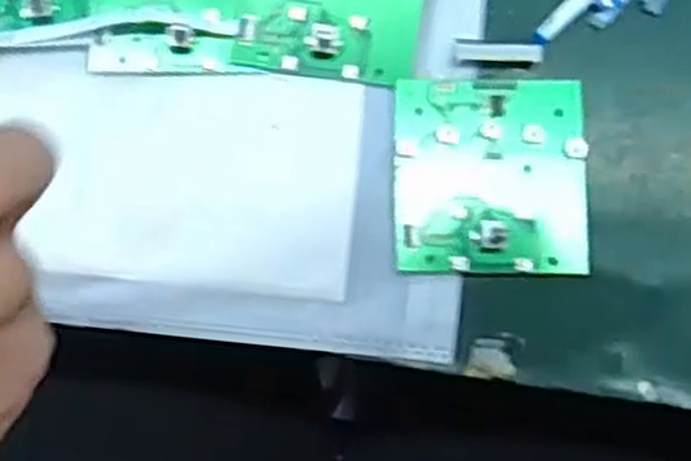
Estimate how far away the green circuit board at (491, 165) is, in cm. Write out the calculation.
Opposite edges: (392, 176), (586, 176)
Real span ≈ 7.8 cm
Span in pixels = 586 − 392 = 194 px
Focal length ≈ 990 px
Distance = focal length × real span ÷ span in pixels = 990 × 7.8 ÷ 194 = 39.8 cm
